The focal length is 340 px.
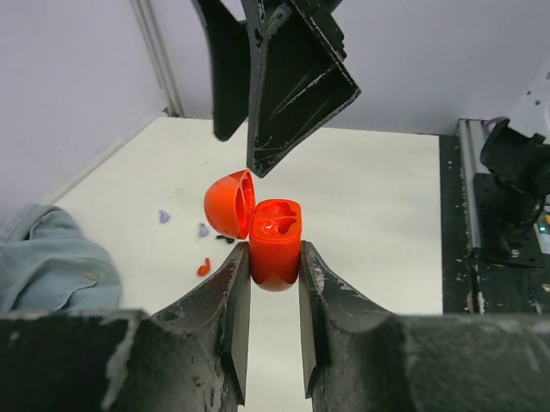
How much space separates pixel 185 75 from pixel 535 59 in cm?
78.4

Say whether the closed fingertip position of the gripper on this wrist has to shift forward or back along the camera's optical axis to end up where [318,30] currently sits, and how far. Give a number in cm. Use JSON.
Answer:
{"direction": "forward", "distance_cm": 2.1}

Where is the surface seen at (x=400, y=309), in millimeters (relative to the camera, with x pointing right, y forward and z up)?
(149, 413, -129)

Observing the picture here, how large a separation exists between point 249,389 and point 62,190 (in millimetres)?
562

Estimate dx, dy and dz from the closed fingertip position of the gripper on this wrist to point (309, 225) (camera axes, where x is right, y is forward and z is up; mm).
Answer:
(50, 389, -13)

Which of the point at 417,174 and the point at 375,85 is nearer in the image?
the point at 417,174

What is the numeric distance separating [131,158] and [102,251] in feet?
1.021

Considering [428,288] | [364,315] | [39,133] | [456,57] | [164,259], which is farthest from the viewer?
[456,57]

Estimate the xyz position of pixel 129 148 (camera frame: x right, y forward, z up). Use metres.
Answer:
(-0.357, 0.790, 0.136)

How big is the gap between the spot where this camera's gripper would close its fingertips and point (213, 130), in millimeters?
162

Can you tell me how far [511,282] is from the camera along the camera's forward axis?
0.421m

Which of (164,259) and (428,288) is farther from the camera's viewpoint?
(164,259)

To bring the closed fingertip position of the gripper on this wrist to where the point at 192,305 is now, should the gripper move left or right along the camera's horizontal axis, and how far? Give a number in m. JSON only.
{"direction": "left", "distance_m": 0.019}

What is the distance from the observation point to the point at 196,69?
34.12 inches

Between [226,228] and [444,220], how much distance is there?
0.489 m

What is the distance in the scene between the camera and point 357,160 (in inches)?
26.01

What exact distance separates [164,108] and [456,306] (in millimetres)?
855

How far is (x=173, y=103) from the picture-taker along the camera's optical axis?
0.936 m

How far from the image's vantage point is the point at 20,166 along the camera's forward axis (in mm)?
592

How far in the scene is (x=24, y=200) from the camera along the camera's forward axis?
60.8 centimetres

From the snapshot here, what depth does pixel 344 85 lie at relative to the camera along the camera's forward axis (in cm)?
19.1

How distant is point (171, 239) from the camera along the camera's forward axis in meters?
0.544

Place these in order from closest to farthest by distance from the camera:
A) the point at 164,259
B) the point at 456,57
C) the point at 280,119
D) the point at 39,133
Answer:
the point at 280,119 < the point at 164,259 < the point at 39,133 < the point at 456,57

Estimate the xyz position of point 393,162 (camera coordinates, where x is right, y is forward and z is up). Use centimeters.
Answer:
(21.7, 64.5, 8.2)

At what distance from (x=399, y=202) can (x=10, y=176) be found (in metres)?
0.672

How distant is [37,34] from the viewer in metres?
0.588
